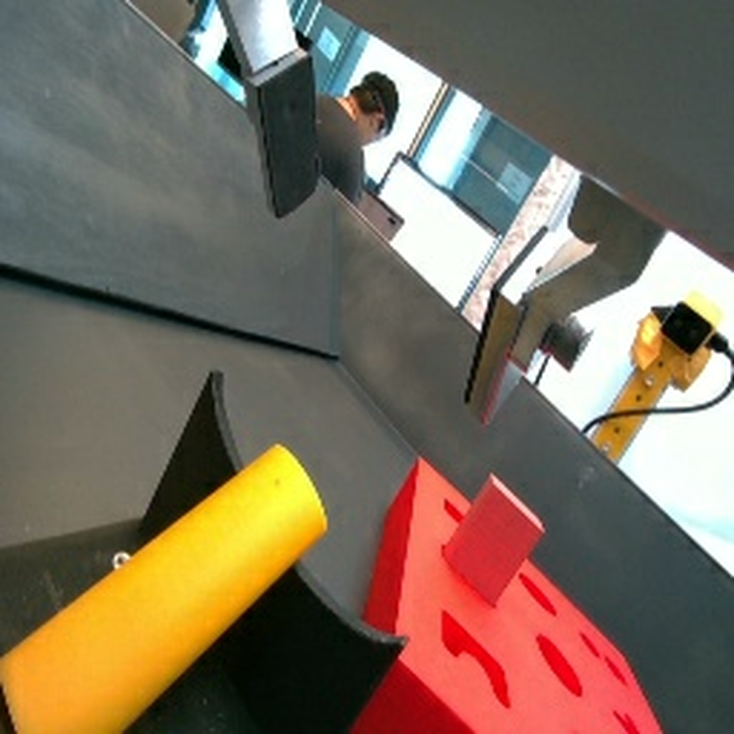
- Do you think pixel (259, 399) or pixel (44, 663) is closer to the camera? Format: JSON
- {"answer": "pixel (44, 663)"}
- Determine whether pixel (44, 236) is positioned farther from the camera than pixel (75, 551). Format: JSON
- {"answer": true}
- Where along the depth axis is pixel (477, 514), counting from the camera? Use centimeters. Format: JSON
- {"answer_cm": 28.7}
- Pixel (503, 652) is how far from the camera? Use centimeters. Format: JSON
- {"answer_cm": 25.7}
